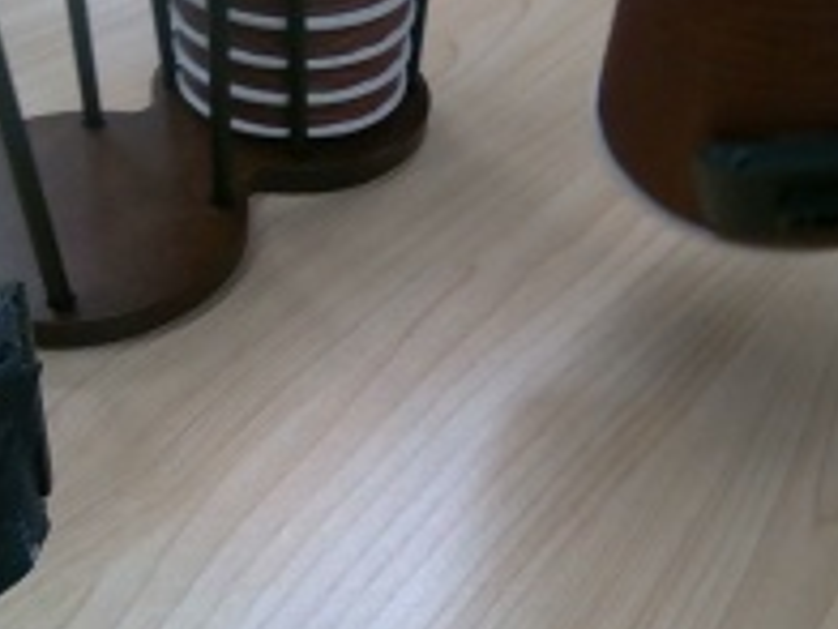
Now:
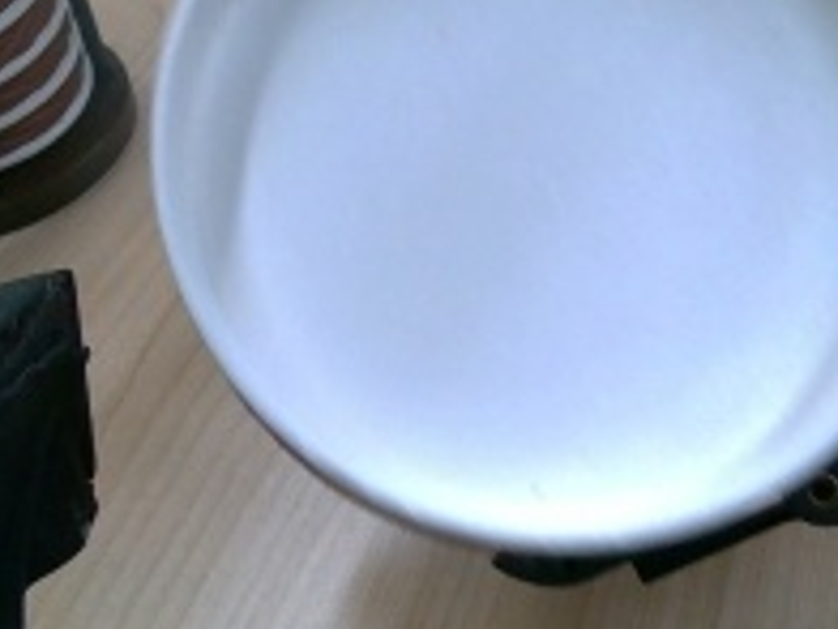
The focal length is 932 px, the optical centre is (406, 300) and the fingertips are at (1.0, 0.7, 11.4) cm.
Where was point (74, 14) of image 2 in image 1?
[412, 30]
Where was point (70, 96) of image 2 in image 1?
[387, 95]
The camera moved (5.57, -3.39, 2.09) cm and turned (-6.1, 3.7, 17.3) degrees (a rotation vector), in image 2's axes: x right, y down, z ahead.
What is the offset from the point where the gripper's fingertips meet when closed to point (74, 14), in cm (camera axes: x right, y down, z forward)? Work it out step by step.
Same point in image 1: (412, 30)
Lens distortion: small
With the camera's turn undone = (412, 30) rotated by (6.1, -3.7, -17.3) degrees = (252, -61)
Disparity in x = 252 − 74 = 178 px
Pixels from centre = 252 − 406 = -154 px
Depth = (focal length × move right − pixels from centre × move ahead) ÷ disparity = (932 × 5.57 − (-154) × 2.09) ÷ 178 = (5191.24 − (-321.86)) ÷ 178 = 5513.1 ÷ 178 = 31.0 cm
Right of the camera = (x − centre x) × depth ÷ focal length = (74 − 406) × 31.0 ÷ 932 = -11.0 cm
Down from the camera = (y − centre y) × depth ÷ focal length = (14 − 300) × 31.0 ÷ 932 = -9.5 cm
From the fingertips = (right, down, depth) − fingertips = (-11.0, -9.5, 31.0) − (1.0, 0.7, 11.4) = (-12.0, -10.2, 19.6) cm
If I closed now, would that point be between the fingertips? no
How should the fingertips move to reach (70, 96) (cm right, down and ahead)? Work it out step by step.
Same point in image 1: (387, 95)
Lens distortion: small
With the camera's turn undone = (387, 95) rotated by (6.1, -3.7, -17.3) degrees = (249, 13)
Disparity in x = 249 − 70 = 179 px
Pixels from centre = 249 − 406 = -157 px
Depth = (focal length × move right − pixels from centre × move ahead) ÷ disparity = (932 × 5.57 − (-157) × 2.09) ÷ 179 = (5191.24 − (-328.13)) ÷ 179 = 5519.37 ÷ 179 = 30.8 cm
Right of the camera = (x − centre x) × depth ÷ focal length = (70 − 406) × 30.8 ÷ 932 = -11.1 cm
Down from the camera = (y − centre y) × depth ÷ focal length = (96 − 300) × 30.8 ÷ 932 = -6.7 cm
From the fingertips = (right, down, depth) − fingertips = (-11.1, -6.7, 30.8) − (1.0, 0.7, 11.4) = (-12.1, -7.4, 19.4) cm
If I closed now, would that point be between the fingertips? no
